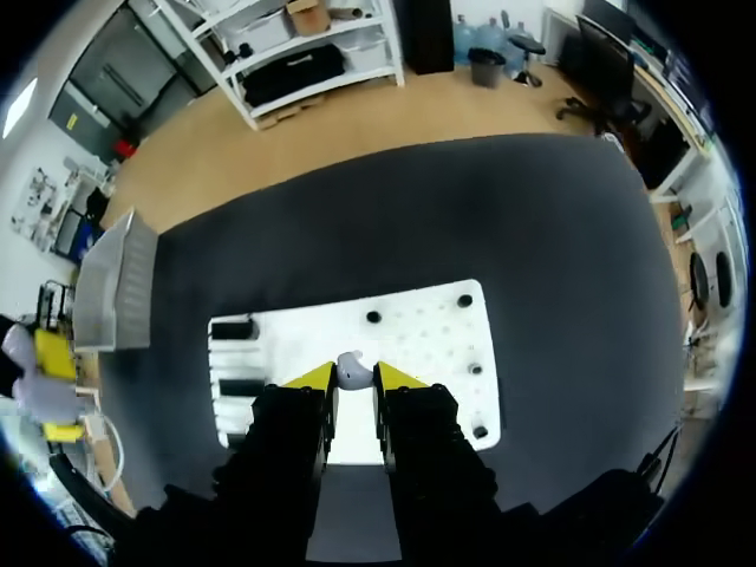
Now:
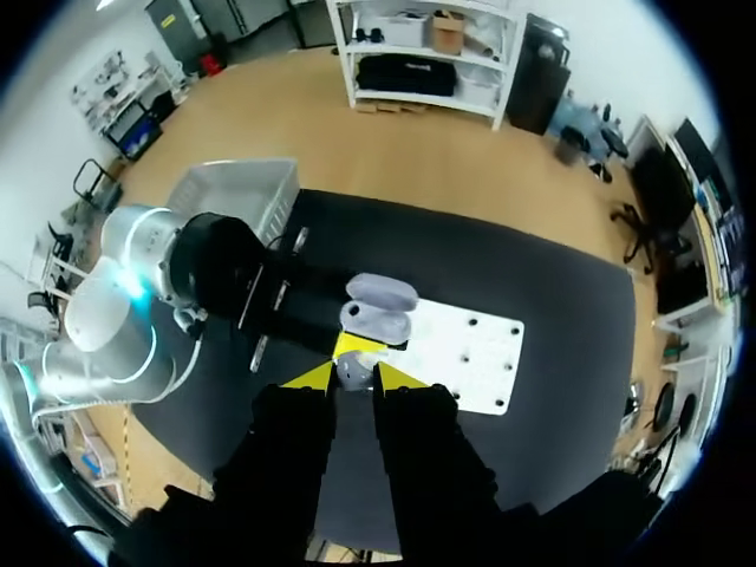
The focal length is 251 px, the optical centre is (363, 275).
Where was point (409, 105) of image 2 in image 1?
[307, 101]
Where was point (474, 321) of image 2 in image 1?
[375, 315]
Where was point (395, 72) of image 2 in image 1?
[280, 77]
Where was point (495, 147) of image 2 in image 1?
[409, 102]
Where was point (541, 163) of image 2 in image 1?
[464, 97]
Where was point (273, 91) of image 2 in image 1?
[183, 148]
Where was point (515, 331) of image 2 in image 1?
[465, 300]
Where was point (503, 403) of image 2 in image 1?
[487, 429]
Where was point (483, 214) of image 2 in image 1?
hidden
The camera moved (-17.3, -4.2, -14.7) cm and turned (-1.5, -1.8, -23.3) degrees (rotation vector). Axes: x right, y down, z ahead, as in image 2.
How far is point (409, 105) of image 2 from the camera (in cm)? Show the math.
In image 1: (307, 101)
Lens distortion: too large to triangulate
Depth ≈ 158.6 cm
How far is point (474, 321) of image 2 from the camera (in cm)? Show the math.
In image 1: (375, 315)
Lens distortion: too large to triangulate
Depth ≈ 36.9 cm
